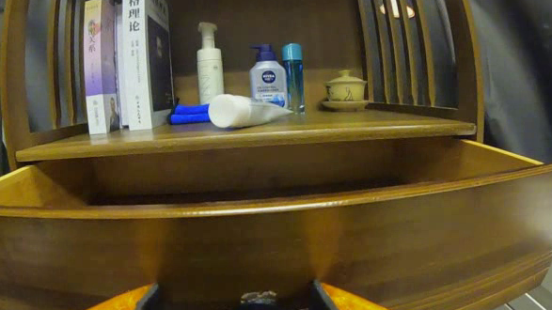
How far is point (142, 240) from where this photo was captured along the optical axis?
0.402ft

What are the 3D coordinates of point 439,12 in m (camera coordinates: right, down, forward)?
(0.646, -0.627, 0.940)

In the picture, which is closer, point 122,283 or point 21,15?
point 122,283

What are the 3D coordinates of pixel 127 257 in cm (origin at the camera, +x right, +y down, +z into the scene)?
(-6.8, 5.5, 12.3)

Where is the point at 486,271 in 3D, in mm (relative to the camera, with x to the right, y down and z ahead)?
(148, 87, 160)

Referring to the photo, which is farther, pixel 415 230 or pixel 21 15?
pixel 21 15

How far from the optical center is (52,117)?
1.089 feet

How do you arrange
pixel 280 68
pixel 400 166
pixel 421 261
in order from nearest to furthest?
pixel 421 261 → pixel 400 166 → pixel 280 68

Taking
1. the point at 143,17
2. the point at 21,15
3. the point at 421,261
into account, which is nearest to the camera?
the point at 421,261

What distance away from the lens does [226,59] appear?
58.1cm

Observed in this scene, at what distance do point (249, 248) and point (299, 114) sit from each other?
38.2 centimetres

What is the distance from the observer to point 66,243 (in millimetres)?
118

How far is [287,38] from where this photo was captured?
0.587 metres

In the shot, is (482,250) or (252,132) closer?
(482,250)

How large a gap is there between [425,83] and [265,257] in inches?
14.85

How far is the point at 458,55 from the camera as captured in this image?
0.303 metres

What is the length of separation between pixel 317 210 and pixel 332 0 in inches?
24.24

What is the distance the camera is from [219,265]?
0.130 metres

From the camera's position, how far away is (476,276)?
0.159 m

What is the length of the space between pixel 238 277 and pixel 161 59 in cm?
42.9

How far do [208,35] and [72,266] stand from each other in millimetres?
471

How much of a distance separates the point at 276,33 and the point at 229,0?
12.9cm

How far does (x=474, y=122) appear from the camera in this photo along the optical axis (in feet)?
0.969
